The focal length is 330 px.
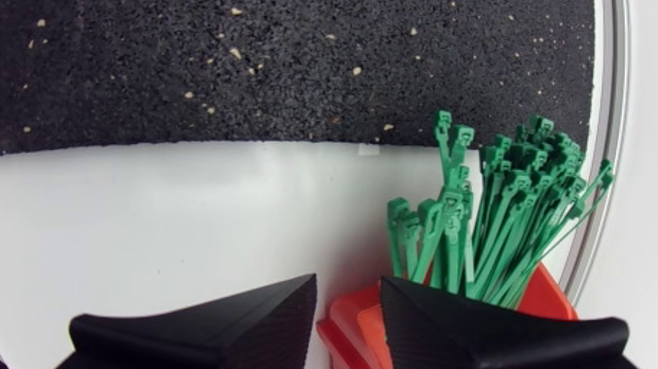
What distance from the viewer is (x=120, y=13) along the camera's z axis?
112 millimetres

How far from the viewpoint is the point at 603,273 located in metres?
0.375

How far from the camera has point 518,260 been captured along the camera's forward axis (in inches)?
6.04

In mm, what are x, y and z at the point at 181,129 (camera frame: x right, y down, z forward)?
(-69, -26, 140)

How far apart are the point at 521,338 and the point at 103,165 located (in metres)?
0.176

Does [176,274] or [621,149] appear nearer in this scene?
[176,274]

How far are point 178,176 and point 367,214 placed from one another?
118mm

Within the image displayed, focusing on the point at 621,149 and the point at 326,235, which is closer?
the point at 326,235

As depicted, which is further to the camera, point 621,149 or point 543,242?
point 621,149

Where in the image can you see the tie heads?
[514,183]

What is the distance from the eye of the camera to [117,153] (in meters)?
0.139

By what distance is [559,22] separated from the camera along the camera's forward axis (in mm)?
237

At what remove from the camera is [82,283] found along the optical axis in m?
0.142

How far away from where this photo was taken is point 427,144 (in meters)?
0.202

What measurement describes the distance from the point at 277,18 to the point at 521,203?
147mm

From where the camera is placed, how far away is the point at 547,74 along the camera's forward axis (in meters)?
0.244

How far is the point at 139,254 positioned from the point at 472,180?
0.762 ft

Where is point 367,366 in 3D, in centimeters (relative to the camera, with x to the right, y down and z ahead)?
(2.0, 10.3, 16.4)
